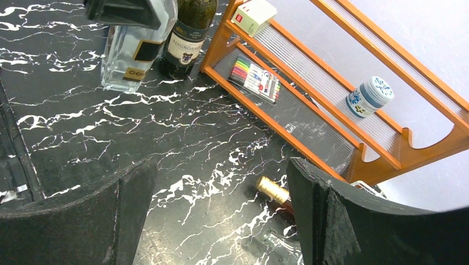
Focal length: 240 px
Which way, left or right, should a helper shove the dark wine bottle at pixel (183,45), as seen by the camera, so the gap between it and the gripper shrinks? Right
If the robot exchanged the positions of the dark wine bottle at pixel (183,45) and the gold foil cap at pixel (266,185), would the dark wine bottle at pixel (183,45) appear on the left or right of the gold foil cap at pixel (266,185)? Right
